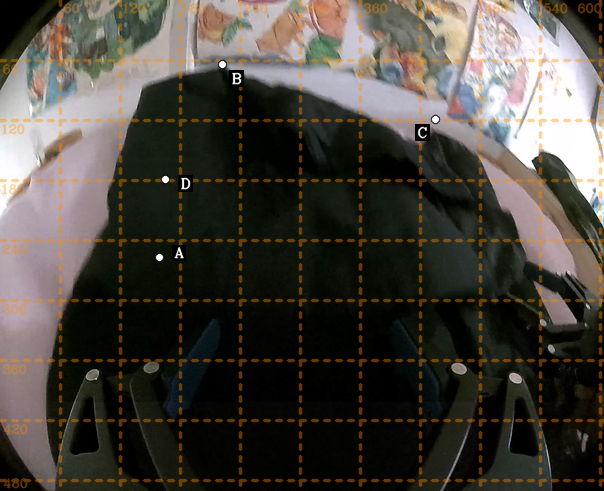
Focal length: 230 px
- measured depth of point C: 16 inches
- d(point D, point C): 21 inches
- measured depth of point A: 5 inches
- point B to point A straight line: 15 inches
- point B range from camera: 11 inches
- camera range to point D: 6 inches
